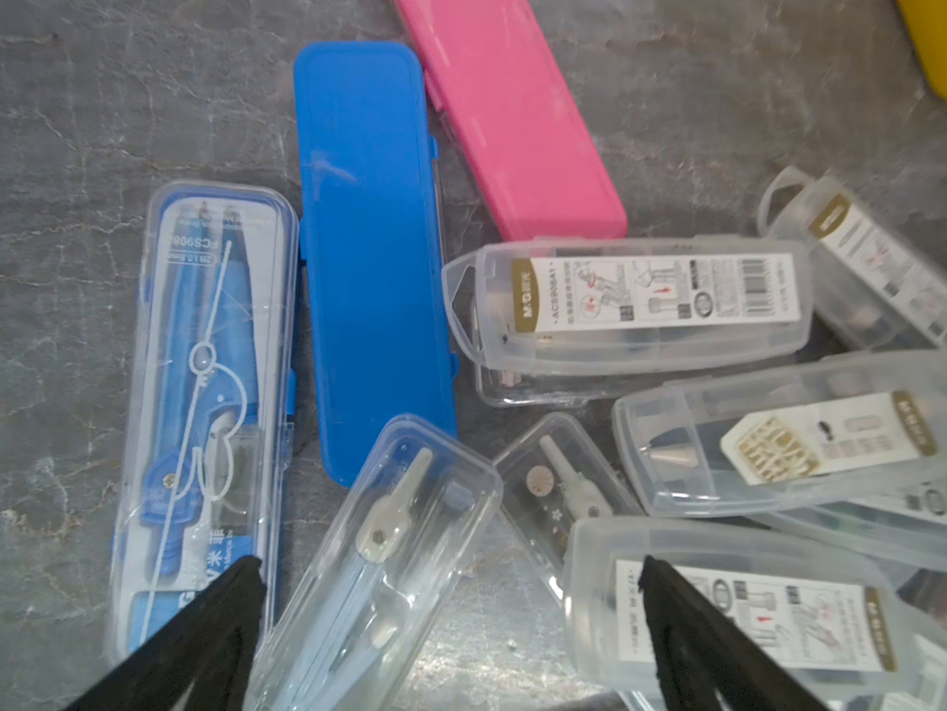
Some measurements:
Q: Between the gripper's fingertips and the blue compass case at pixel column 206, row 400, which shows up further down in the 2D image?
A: In the 2D image, the gripper's fingertips appear further down.
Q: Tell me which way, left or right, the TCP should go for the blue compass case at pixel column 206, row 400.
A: For the blue compass case at pixel column 206, row 400, it's left.
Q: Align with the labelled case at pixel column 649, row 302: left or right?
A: Right, no doubt.
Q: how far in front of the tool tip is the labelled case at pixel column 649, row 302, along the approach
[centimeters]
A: 6.4 centimeters in the pointing direction.
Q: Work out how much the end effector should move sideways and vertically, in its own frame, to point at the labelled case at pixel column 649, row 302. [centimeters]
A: To center the labelled case at pixel column 649, row 302 on the tool axis, the gripper moves 6.6 centimeters to the right and 4.1 centimeters up.
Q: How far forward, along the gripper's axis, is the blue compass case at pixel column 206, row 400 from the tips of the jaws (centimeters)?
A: The blue compass case at pixel column 206, row 400 is 5.3 centimeters ahead.
